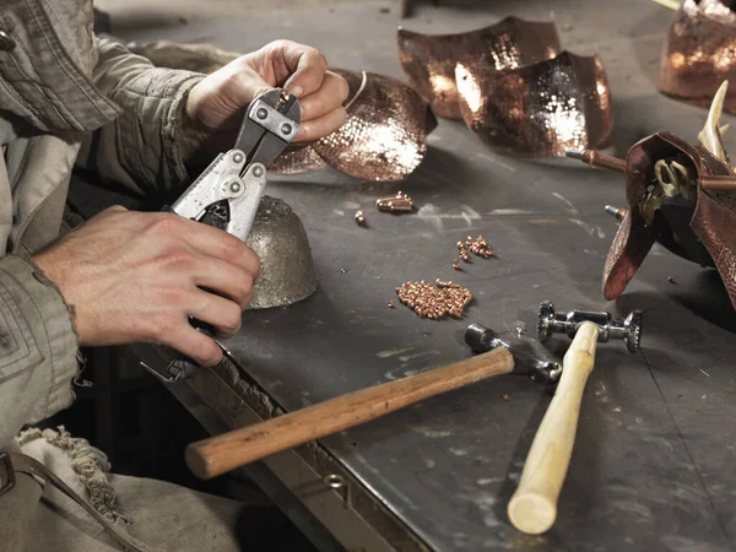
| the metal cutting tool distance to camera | 117.8 cm |
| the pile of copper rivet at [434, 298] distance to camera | 127.1 cm |
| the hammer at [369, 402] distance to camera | 109.0 cm |
